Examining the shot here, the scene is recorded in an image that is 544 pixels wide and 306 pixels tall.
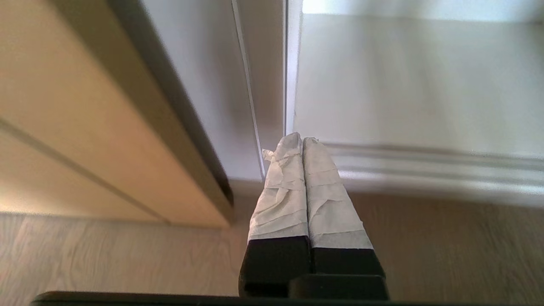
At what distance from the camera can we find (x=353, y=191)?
0.72m

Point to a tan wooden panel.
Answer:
[84,127]

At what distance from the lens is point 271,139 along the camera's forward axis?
0.49 metres
